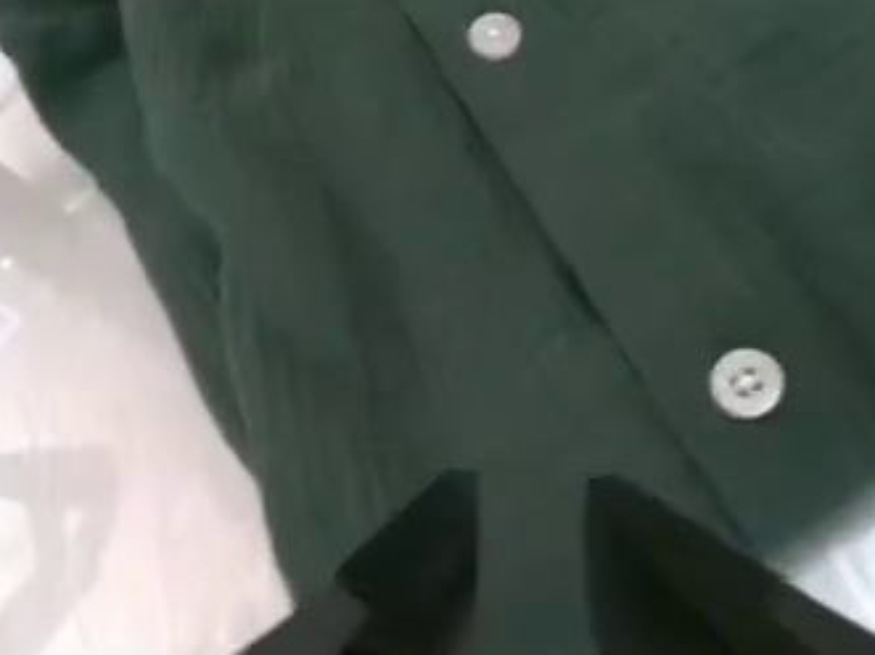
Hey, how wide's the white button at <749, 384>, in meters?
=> About 0.013 meters.
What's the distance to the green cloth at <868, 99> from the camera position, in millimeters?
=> Looks like 183 millimeters.
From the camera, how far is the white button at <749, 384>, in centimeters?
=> Approximately 16.6 centimeters.
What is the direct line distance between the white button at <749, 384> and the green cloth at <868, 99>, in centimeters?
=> It's about 7.1 centimeters.
